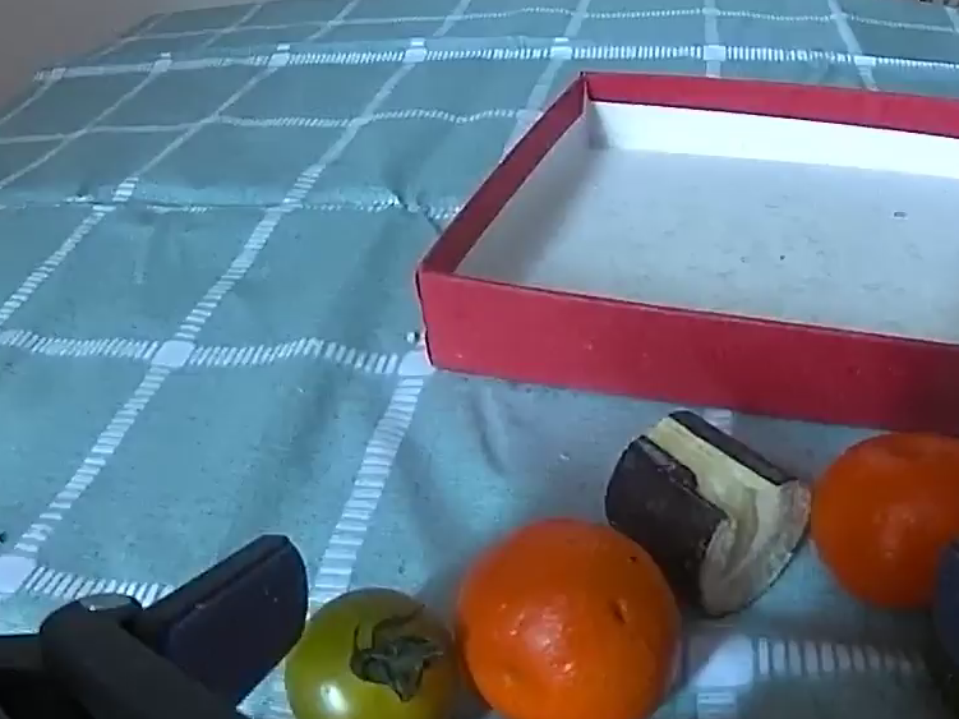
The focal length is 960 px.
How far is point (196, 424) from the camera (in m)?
0.26
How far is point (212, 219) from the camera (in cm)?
36.6
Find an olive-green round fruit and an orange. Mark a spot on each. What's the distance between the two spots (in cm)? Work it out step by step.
Olive-green round fruit: at (374, 660), depth ~ 15.5 cm
Orange: at (572, 625), depth ~ 15.7 cm
Offset in the image plane ~ 3.5 cm
Depth offset = 15.7 - 15.5 = 0.2 cm
Total distance = sqrt(offset in the image plane**2 + depth offset**2) = sqrt(3.5**2 + 0.2**2) = 3.5 cm
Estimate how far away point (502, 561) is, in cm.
16.6
